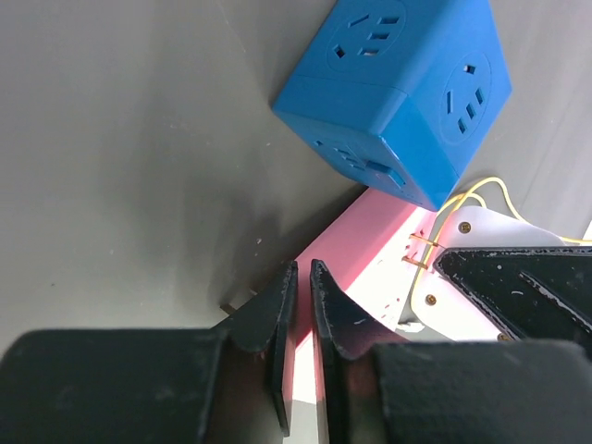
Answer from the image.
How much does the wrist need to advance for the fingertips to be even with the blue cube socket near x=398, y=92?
0.016 m
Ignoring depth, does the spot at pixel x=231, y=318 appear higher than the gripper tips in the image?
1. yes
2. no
2.
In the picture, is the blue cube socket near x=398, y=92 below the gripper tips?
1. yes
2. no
2.
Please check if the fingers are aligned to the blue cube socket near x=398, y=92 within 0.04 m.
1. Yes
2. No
2.
